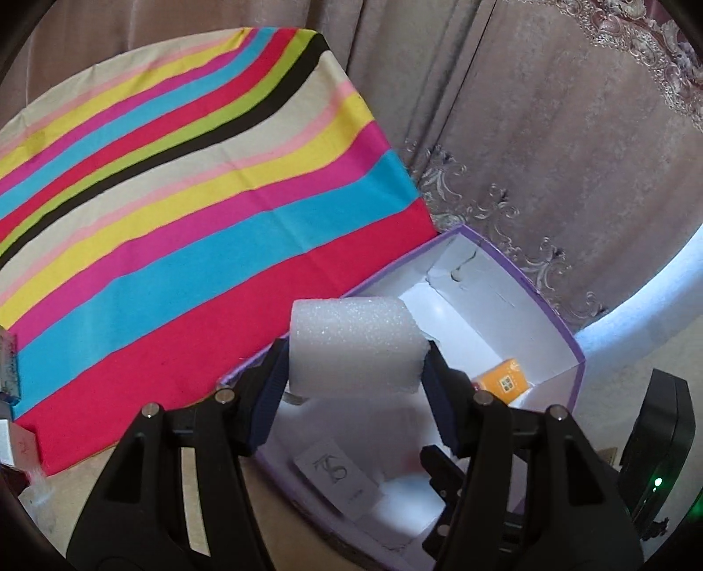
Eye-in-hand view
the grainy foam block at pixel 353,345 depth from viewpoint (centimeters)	10.7
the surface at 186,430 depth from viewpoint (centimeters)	6.1
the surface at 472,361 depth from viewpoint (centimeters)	32.9
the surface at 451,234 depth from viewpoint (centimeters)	29.3
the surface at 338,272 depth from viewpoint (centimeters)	23.3
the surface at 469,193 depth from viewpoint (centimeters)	89.3
